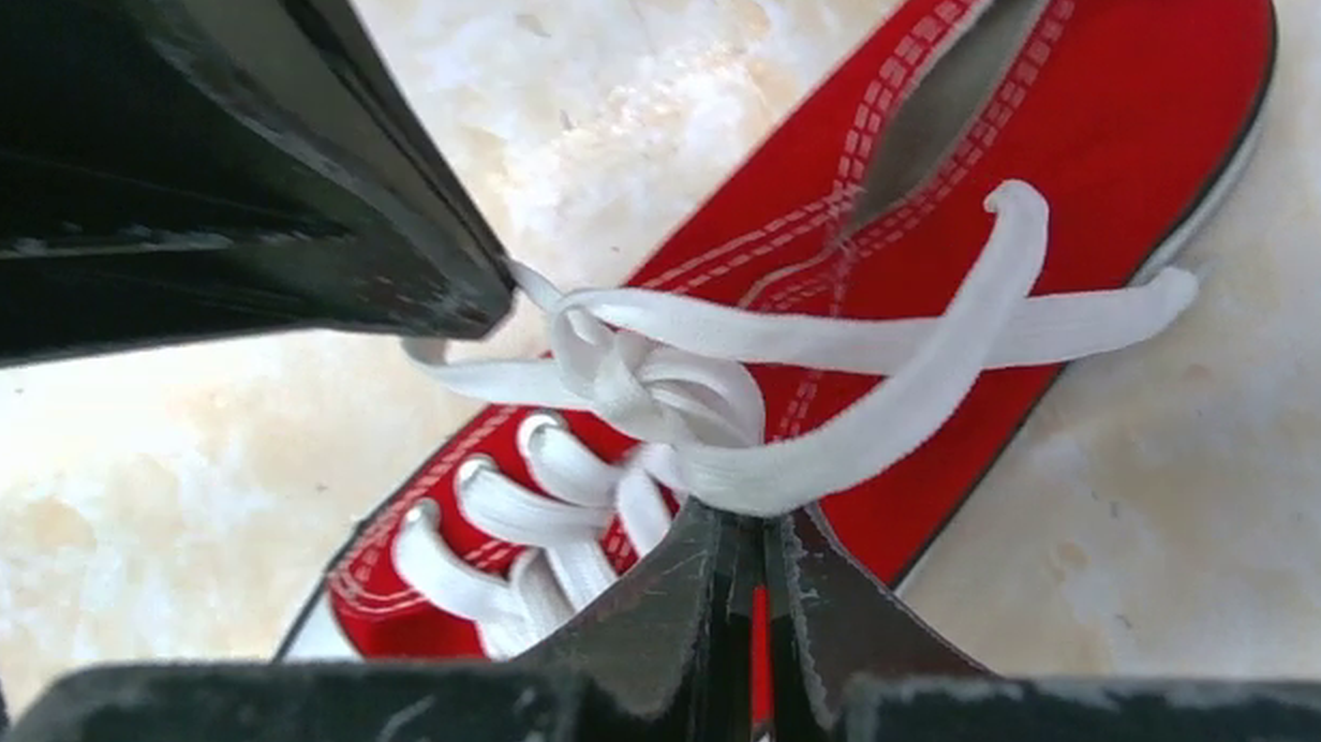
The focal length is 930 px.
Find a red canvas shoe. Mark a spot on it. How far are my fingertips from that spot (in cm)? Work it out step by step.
Where the fingertips would meet: at (758, 484), depth ≈ 14.9 cm
Red canvas shoe: at (824, 354), depth ≈ 14.5 cm
Ahead = object depth − fingertip depth = 14.5 − 14.9 = -0.4 cm
Right of the fingertips ≈ 1.0 cm
Down from the fingertips ≈ -2.1 cm
Distance = √(ahead² + right² + down²) = √((-0.4)² + 1.0² + (-2.1)²) = 2.4 cm
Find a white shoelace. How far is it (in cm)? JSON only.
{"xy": [652, 350], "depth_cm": 14.2}
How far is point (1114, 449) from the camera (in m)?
0.188
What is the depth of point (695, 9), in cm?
21.4
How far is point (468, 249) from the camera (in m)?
0.138
